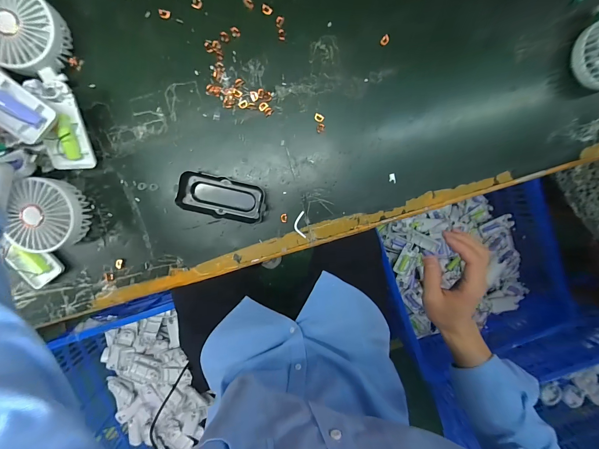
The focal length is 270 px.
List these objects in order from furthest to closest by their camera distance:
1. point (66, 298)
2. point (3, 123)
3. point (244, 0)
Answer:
point (66, 298)
point (244, 0)
point (3, 123)

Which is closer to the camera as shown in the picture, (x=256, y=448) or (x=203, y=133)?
(x=256, y=448)

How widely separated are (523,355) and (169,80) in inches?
42.13

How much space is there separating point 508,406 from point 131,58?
629mm

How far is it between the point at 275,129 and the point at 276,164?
45mm

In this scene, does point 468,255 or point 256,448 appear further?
point 468,255

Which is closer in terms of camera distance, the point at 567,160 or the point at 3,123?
the point at 3,123

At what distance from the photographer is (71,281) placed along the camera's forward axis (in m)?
0.372

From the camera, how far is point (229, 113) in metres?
0.353

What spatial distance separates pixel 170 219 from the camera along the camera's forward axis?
368mm

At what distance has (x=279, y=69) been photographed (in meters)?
0.350

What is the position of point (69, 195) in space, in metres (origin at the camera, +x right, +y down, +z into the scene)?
(-0.268, -0.034, 0.320)

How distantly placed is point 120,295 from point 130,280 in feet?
0.084

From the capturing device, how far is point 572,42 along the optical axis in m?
0.369

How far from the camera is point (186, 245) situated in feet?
1.240

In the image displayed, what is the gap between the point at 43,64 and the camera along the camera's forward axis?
307 millimetres

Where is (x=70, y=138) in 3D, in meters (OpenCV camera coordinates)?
(-0.267, -0.101, 0.320)

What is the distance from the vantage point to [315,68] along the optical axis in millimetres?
353

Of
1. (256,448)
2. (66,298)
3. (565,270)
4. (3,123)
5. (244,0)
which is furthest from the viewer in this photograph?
(565,270)

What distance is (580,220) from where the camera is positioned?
61.1cm

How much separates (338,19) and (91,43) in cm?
30.5

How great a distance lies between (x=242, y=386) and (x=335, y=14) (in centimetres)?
48.4

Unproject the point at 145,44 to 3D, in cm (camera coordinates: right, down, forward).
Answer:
(-18.9, -22.1, 33.7)
